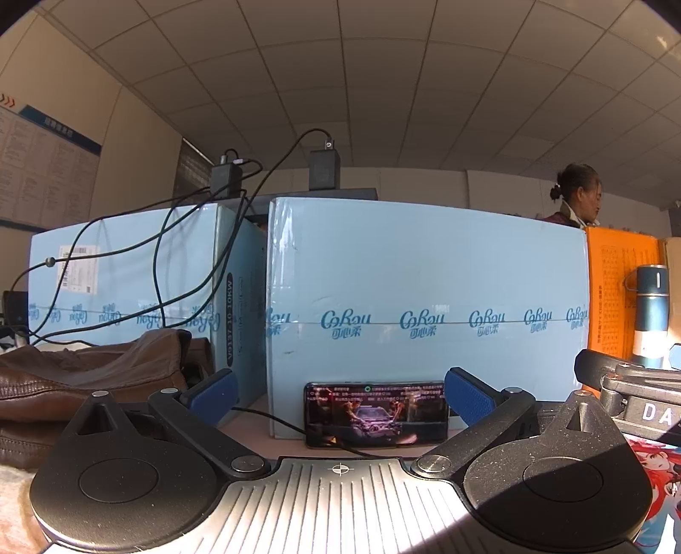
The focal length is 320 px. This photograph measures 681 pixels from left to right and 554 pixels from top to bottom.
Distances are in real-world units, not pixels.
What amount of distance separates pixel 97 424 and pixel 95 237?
42.8cm

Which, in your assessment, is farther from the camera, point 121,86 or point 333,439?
point 121,86

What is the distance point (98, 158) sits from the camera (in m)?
1.75

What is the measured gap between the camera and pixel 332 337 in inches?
13.30

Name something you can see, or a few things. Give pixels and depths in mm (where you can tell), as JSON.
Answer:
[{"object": "light blue box", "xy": [425, 289], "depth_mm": 351}, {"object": "brown leather garment", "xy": [85, 375]}, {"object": "phone", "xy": [376, 414], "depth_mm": 322}, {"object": "printed colourful sheet", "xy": [655, 477]}]

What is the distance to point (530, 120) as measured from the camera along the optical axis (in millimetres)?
2390

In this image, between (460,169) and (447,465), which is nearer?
(447,465)

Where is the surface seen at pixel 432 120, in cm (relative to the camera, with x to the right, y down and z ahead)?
(89.4, -170.9, 272.9)

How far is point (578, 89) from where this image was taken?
5.516 feet

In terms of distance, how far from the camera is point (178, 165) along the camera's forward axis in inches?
116.60

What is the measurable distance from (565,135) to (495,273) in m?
3.46

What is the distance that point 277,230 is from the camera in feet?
1.10

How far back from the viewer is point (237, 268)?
15.51 inches

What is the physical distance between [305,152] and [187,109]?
1.55m

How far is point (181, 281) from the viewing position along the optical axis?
345 mm

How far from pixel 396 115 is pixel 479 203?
1782 mm

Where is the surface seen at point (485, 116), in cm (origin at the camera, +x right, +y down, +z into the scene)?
(139.5, -171.5, 251.8)
